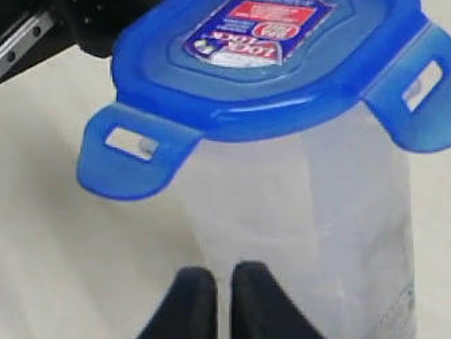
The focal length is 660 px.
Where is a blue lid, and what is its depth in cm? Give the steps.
Position in the image: (275, 42)
Endpoints: (117, 90), (450, 37)
Apparent size = sqrt((450 - 117)**2 + (90 - 37)**2) = 337 px
Actual size ~ 8.7 cm
Distance = focal length * actual size / apparent size = 660 * 8.7 / 337 = 17.0 cm
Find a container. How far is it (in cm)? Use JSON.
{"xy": [281, 86], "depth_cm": 16.0}
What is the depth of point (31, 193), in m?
0.46
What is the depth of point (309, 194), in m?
0.18
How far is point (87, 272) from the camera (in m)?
0.38
